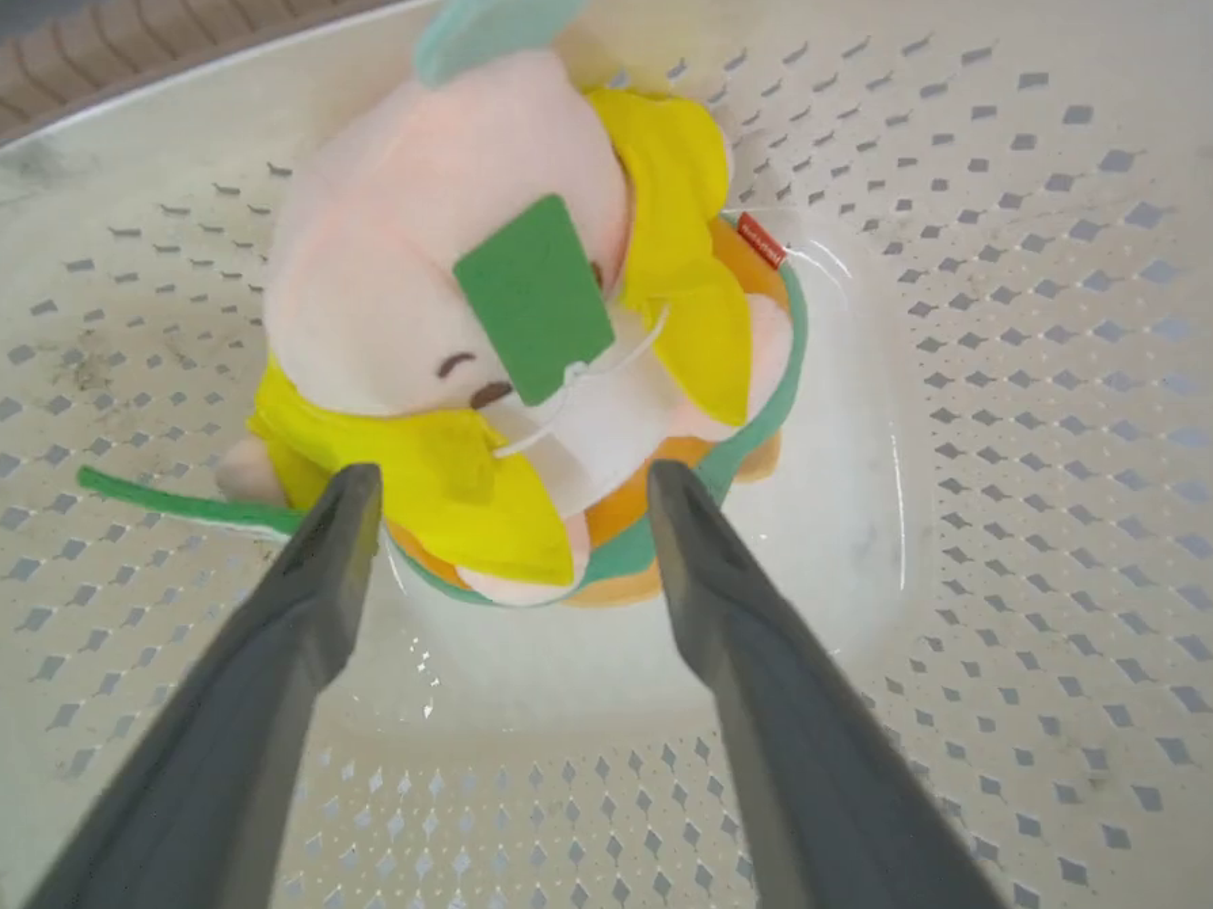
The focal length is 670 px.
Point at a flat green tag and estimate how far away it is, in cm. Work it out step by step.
Pixel: (532, 301)
Edge pixels: (502, 228), (575, 363)
Apparent size = sqrt((575 - 502)^2 + (363 - 228)^2) = 153 px
True size: about 2.7 cm
Distance = focal length * true size / apparent size = 670 * 2.7 / 153 = 11.8 cm
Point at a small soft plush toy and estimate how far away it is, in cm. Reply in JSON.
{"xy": [428, 310], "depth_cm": 10.9}
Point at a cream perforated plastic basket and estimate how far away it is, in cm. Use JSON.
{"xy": [1025, 376], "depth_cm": 18.8}
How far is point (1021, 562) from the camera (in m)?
0.203
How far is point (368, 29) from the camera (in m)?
0.106
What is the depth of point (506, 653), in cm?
26.6
